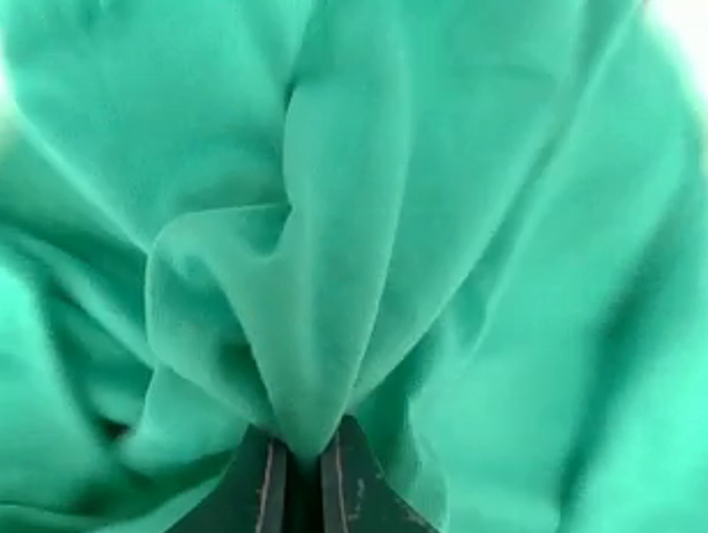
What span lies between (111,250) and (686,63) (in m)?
0.165

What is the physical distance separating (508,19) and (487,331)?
0.070 m

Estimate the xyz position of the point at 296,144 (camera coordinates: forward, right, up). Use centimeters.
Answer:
(20.1, -1.3, 2.7)

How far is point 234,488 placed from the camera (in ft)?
0.350

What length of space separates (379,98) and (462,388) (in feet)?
0.224

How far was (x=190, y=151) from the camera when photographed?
0.698 feet

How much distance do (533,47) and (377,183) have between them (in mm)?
49

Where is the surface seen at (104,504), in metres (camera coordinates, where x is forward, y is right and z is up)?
(0.209, -0.059, -0.057)

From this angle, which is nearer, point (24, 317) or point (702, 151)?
point (24, 317)

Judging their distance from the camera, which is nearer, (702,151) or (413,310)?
(413,310)

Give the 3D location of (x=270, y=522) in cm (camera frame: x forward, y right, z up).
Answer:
(9.5, -0.9, -2.8)

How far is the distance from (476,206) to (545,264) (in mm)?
25

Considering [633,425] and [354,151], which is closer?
[354,151]

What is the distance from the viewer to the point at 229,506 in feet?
0.329

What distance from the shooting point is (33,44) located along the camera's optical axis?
21.0 centimetres

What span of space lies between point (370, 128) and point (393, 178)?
0.040 feet

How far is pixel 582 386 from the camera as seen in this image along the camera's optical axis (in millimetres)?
222

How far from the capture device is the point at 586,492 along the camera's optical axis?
22.0cm

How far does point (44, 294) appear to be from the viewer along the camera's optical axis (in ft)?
0.686

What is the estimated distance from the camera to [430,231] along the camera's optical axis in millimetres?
204

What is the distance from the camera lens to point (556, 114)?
0.211m
